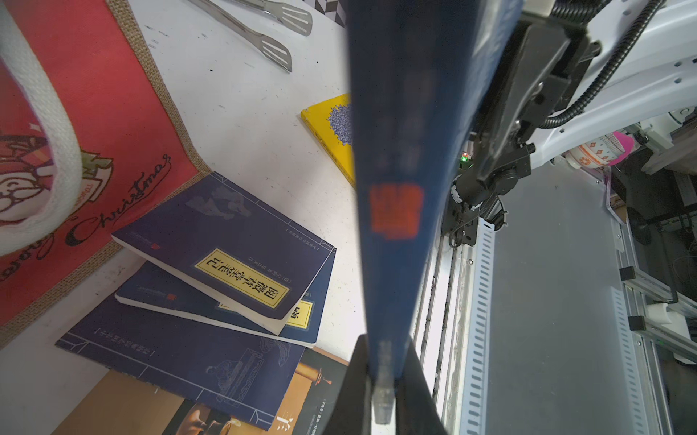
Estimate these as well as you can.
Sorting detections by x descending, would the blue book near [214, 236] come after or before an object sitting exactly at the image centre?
after
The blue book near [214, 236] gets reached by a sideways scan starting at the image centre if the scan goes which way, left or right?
left
